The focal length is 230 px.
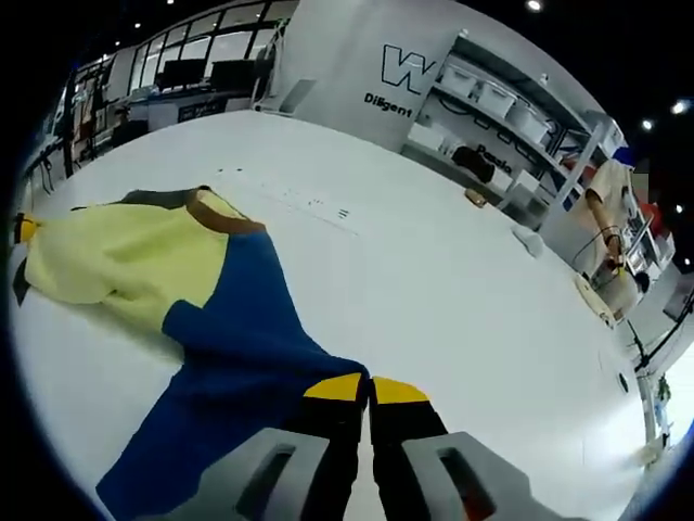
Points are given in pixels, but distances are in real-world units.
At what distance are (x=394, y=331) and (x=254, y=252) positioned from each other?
153 millimetres

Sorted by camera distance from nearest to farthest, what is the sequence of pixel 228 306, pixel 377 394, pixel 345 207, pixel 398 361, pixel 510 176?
pixel 377 394, pixel 228 306, pixel 398 361, pixel 345 207, pixel 510 176

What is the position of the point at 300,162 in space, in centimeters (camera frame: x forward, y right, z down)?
(41.7, -12.3, -22.3)

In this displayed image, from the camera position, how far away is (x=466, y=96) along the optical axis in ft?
4.104

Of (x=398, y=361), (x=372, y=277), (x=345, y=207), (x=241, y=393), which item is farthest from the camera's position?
(x=345, y=207)

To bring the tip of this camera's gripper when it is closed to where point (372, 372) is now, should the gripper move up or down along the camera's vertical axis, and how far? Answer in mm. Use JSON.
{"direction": "down", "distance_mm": 26}

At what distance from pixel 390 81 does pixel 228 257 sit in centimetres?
248.5

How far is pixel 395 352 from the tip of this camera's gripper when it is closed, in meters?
0.069

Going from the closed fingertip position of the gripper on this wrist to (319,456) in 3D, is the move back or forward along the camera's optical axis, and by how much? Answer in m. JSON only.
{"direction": "back", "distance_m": 0.078}

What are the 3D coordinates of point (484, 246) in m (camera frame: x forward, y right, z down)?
(0.433, 0.260, -0.052)

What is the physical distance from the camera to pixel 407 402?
8.1 cm

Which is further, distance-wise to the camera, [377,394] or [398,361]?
[398,361]

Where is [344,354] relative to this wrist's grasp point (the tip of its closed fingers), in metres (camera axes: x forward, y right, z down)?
(0.047, -0.025, 0.011)

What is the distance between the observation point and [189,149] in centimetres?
33.8

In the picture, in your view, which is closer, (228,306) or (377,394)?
(377,394)

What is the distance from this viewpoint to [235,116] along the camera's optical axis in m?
0.615

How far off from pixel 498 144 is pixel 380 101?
1.324 meters

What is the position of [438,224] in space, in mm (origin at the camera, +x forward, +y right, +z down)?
(418, 150, -92)

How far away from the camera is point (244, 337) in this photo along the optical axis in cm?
13.0

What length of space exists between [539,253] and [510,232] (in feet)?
0.394

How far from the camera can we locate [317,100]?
76.73 inches

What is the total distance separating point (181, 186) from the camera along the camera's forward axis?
24.8cm

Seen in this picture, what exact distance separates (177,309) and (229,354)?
0.055 m

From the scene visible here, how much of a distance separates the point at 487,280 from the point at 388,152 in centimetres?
61.1

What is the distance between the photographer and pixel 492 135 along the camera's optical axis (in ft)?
5.864

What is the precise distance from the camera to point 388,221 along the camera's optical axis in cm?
35.1
